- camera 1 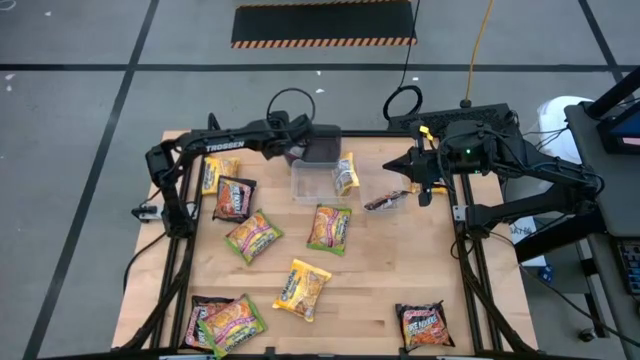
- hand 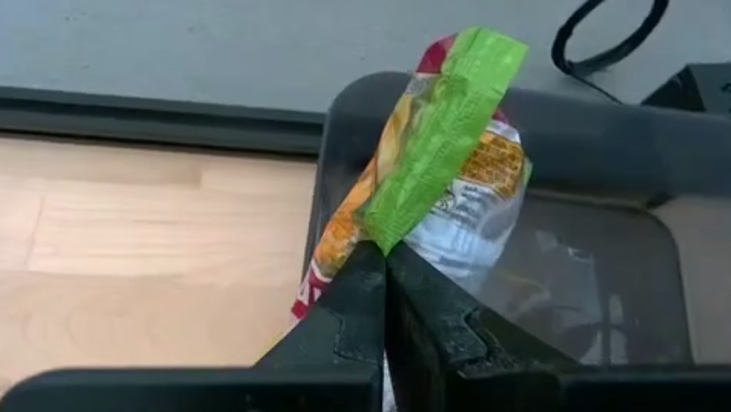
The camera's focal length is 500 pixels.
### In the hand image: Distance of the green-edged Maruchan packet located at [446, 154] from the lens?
Roughly 10.3 cm.

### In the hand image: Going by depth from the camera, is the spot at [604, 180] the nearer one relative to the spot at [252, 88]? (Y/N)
Y.

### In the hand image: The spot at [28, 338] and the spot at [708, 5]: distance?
Roughly 172.4 cm.

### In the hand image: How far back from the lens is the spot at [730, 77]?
Roughly 61.9 cm.

